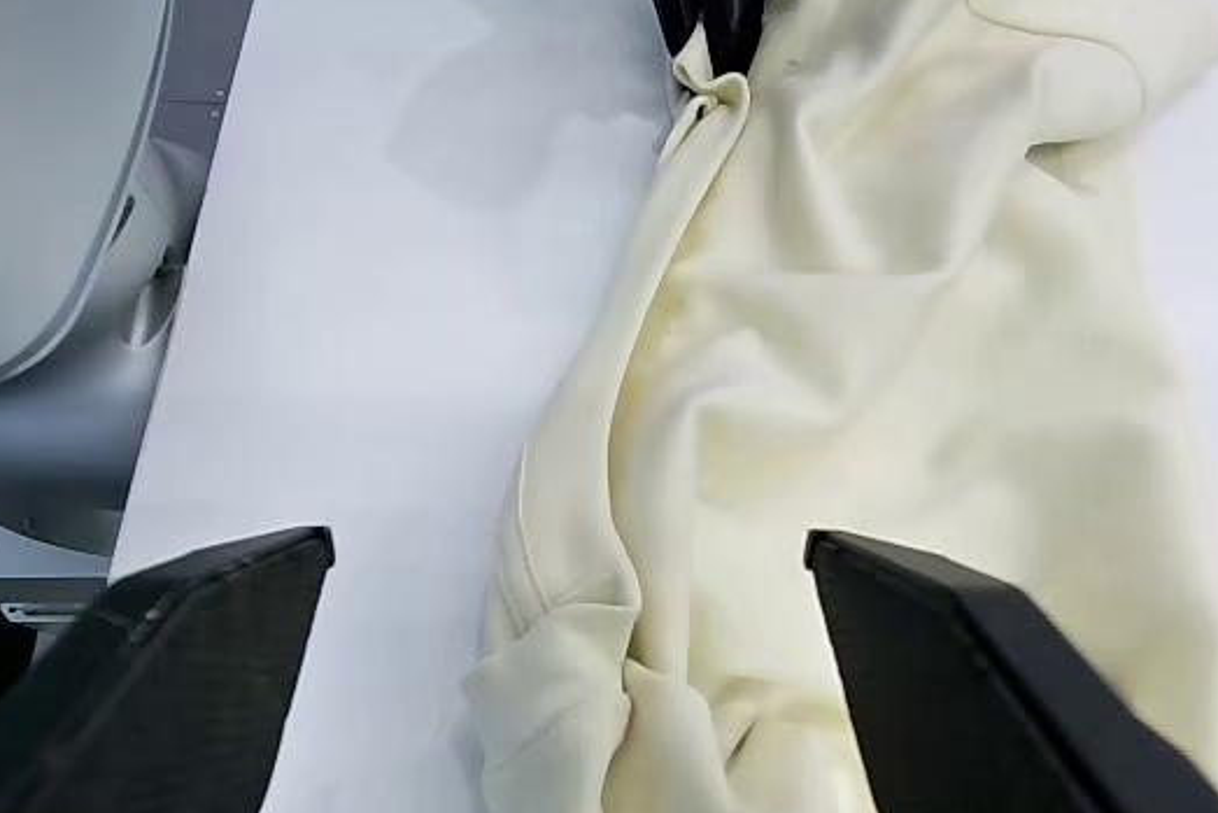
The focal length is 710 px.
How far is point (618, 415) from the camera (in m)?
0.153
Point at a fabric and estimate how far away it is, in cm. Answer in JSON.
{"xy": [881, 327], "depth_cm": 15.5}
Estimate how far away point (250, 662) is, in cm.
7.8
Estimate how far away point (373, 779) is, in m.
0.133
